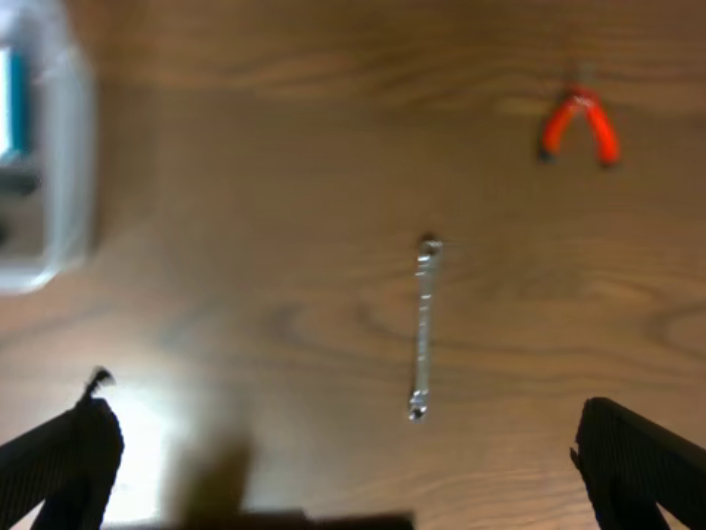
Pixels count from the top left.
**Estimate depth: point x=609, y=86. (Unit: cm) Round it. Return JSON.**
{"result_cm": 48}

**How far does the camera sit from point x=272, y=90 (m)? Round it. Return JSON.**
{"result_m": 0.41}

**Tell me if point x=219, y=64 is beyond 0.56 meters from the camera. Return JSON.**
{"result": false}

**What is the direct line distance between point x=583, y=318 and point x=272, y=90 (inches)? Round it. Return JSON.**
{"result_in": 15}

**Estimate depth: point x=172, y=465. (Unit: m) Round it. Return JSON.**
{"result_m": 0.40}

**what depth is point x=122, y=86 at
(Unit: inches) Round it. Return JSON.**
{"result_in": 15}

